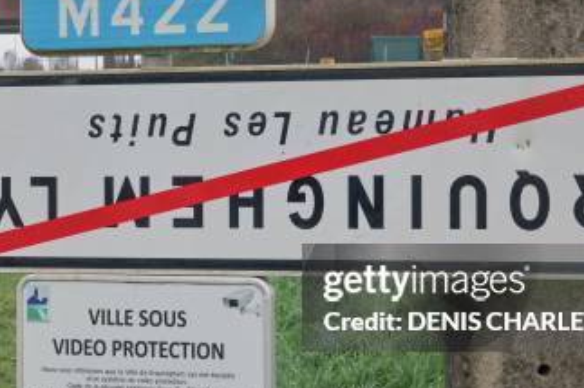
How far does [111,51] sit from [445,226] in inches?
24.7

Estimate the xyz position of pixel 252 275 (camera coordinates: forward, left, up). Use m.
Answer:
(2.21, 0.06, -0.13)

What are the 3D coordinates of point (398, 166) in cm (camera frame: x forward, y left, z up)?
(218, -17, 4)

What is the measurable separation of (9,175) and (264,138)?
0.43 m

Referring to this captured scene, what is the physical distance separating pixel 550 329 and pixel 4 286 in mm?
7382

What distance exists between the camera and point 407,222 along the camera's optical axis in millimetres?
2169

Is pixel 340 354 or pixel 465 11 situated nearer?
pixel 465 11

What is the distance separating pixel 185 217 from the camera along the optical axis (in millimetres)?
2223

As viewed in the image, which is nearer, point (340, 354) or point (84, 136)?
point (84, 136)

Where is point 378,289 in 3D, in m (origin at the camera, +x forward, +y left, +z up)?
(2.18, -0.14, -0.15)

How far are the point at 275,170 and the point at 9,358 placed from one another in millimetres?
5085

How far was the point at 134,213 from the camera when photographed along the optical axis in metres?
2.23

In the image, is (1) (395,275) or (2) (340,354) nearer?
(1) (395,275)

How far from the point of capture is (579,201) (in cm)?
213

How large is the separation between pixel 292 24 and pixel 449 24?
47.4 m

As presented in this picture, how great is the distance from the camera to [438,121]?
2166 millimetres

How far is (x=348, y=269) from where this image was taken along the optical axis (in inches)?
85.9

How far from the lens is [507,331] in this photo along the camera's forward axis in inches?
87.8

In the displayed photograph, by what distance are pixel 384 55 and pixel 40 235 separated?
2112cm

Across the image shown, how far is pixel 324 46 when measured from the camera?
46.8m

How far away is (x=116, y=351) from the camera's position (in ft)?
7.31
